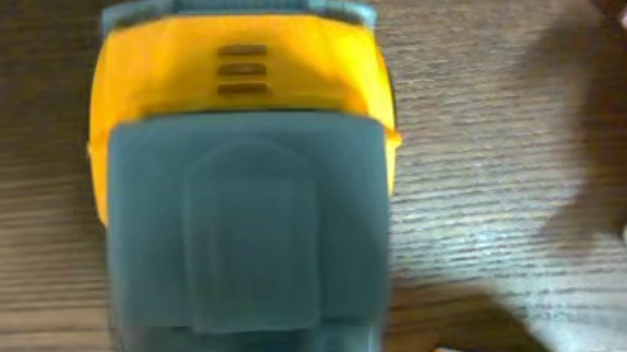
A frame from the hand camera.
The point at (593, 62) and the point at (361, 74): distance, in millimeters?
Roughly 90 mm in a straight line.

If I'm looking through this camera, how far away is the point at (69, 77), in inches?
4.7 in from the camera.

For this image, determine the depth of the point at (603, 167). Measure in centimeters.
I'd say 14.9 cm.

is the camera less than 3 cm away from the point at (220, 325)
No

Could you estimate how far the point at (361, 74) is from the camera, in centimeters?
About 8.3 cm from the camera.

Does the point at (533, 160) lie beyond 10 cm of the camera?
Yes

